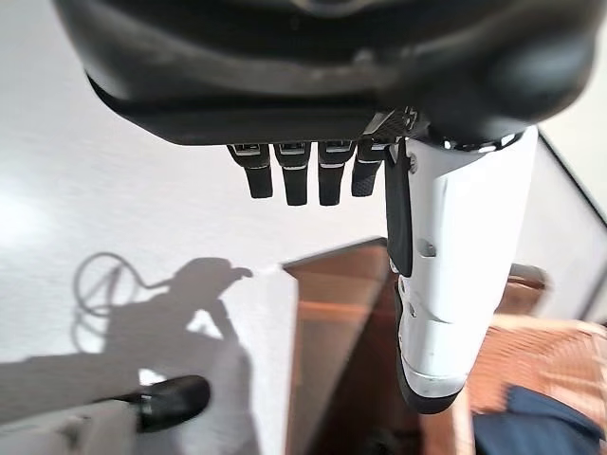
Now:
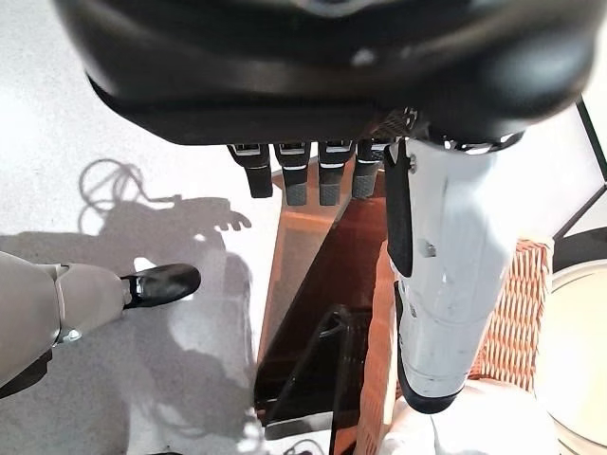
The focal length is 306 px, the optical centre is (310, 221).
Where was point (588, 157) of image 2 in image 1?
[592, 223]
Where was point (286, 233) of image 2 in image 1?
[305, 326]
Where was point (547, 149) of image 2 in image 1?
[550, 218]
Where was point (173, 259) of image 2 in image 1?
[181, 367]
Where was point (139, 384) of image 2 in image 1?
out of view
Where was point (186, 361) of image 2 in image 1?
out of view
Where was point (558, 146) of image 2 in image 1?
[559, 214]
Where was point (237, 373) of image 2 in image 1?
out of view
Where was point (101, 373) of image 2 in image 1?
out of view
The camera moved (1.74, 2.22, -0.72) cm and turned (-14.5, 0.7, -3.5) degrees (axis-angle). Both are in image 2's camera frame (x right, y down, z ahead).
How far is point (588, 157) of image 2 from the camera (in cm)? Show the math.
Match in image 1: (592, 223)
Lens distortion: small
Without the rotation = (592, 223) rotated by (14.5, -0.7, 3.5) degrees = (593, 162)
Shift in x = 593 - 588 = 5 px, too small to triangulate
Depth: about 138.1 cm
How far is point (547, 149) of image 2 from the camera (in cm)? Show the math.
Match in image 1: (550, 218)
Lens distortion: small
Without the rotation = (550, 218) rotated by (14.5, -0.7, 3.5) degrees = (553, 154)
Shift in x = 553 - 547 = 6 px, too small to triangulate
Depth: about 126.1 cm
